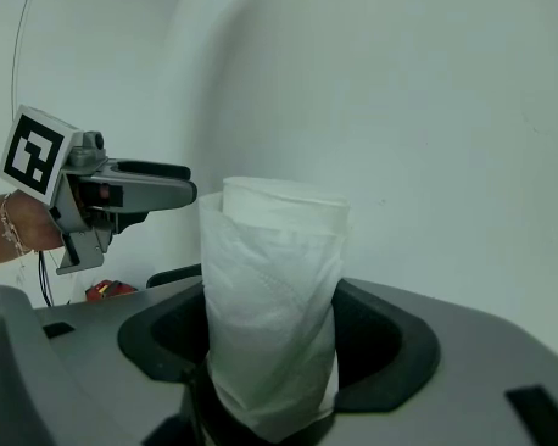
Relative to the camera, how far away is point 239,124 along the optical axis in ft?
0.637

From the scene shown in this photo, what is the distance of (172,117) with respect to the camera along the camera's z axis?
382mm

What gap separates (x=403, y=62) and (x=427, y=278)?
0.130 m

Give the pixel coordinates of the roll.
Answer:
(275, 295)

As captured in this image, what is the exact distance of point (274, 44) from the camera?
13.1 cm

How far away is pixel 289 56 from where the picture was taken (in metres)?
0.125

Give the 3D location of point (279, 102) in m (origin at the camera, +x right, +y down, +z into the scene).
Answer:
(0.001, -0.109, 0.145)

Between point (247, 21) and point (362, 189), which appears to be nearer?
point (362, 189)

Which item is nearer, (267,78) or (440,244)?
(440,244)

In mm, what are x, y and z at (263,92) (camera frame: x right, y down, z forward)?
(-15, -132, 156)

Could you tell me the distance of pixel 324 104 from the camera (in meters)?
0.116

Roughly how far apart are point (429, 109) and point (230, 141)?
20.7cm

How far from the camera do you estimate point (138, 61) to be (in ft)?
1.644

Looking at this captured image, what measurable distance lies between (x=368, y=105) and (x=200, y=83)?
315 millimetres

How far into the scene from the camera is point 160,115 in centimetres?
46.5

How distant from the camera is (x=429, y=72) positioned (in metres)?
0.064

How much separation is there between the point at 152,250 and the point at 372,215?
25.15 inches

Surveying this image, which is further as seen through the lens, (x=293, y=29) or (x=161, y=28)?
(x=161, y=28)
